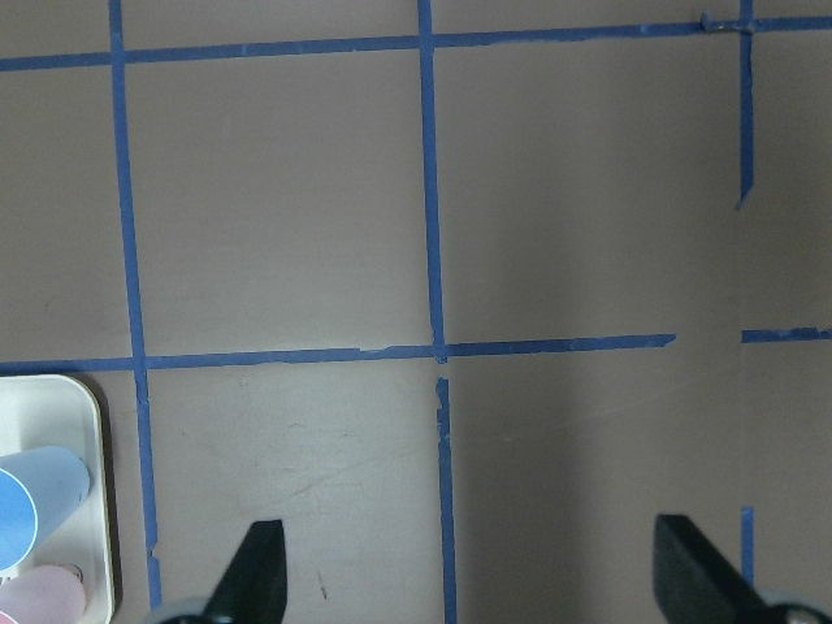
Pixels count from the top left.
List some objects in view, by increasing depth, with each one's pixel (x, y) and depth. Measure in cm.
1. blue plastic cup: [40, 488]; 41.6 cm
2. pink plastic cup: [51, 594]; 45.4 cm
3. white tray: [35, 411]; 48.1 cm

